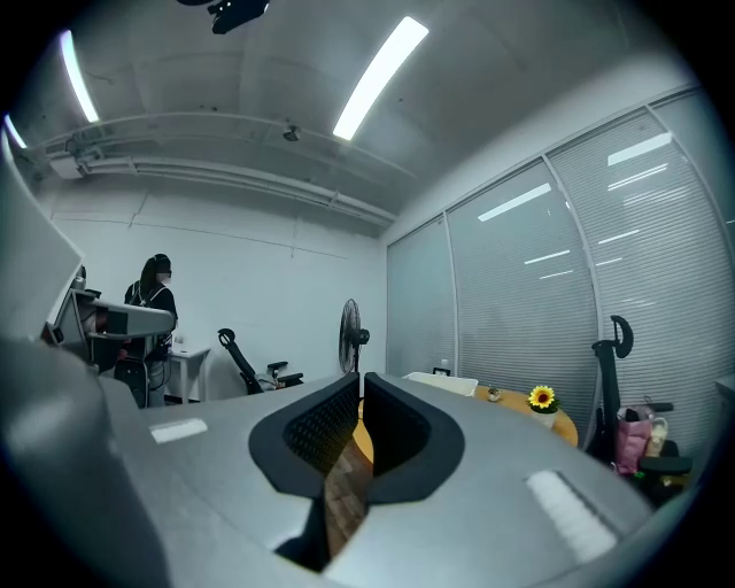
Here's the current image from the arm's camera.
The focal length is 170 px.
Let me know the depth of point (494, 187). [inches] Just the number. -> 45.4
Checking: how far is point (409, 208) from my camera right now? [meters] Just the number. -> 2.131
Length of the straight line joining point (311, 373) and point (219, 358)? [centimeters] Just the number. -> 107.2
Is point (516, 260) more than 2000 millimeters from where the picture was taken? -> No.
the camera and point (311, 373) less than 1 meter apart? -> No.
